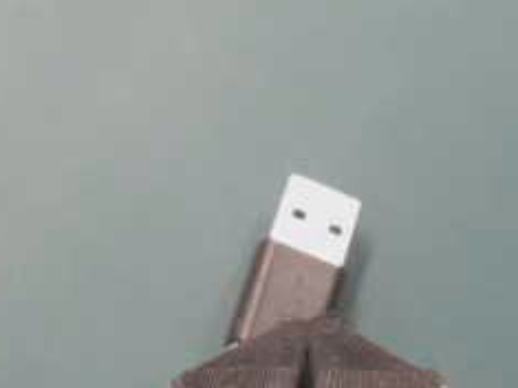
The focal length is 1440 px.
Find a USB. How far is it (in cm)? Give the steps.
Location: (298, 261)
Endpoints: (259, 255), (337, 285)
Apparent size = sqrt((337 - 259)^2 + (285 - 255)^2) = 84 px
True size: about 1.0 cm
Distance = focal length * true size / apparent size = 1440 * 1.0 / 84 = 17.1 cm
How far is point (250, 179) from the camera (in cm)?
20.5
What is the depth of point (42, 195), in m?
0.20
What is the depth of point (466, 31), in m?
0.21
